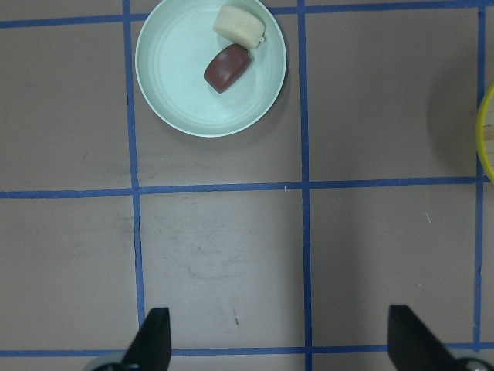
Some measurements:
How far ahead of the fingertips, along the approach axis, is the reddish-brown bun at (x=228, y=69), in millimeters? 316
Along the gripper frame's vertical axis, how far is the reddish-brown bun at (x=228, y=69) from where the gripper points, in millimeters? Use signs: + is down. -176
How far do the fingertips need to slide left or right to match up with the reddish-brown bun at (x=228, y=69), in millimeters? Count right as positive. -39
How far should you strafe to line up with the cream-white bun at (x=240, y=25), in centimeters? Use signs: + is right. -2.4
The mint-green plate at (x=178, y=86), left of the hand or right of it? left
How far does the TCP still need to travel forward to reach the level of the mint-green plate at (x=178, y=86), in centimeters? 35.3
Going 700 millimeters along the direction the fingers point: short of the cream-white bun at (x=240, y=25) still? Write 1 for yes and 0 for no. 0
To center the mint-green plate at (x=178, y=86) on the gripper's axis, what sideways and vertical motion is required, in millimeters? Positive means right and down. -110, -161
